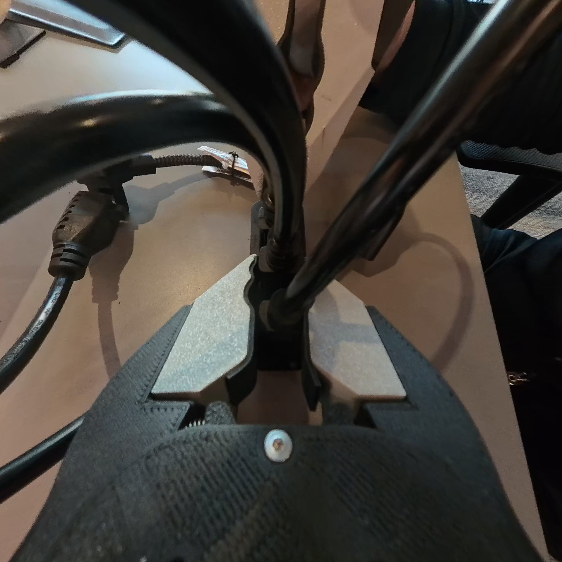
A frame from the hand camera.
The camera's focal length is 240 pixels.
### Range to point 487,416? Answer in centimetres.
15.0 centimetres.

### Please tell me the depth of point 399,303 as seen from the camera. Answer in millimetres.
176 millimetres.

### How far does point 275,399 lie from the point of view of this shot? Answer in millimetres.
148 millimetres.

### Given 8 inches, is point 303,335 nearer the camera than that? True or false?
True.

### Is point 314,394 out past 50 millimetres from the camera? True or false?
True.

